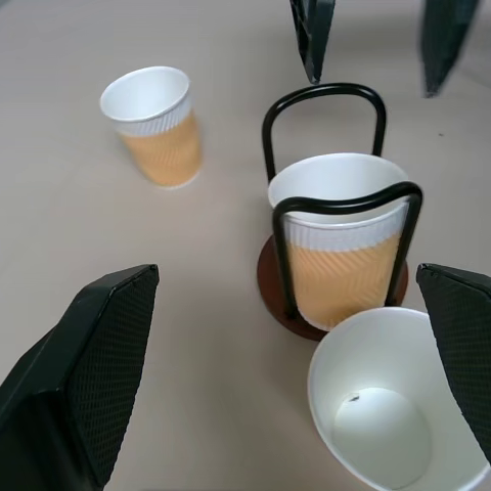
how wide the paper cup seen at (147, 106) is? 6.1 centimetres
What is the real-world size of the paper cup seen at (147, 106) at its longest? 9.8 centimetres
